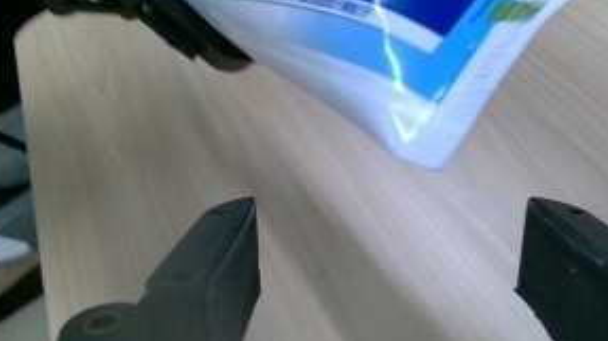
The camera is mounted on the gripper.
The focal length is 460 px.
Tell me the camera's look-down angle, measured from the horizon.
about 50°
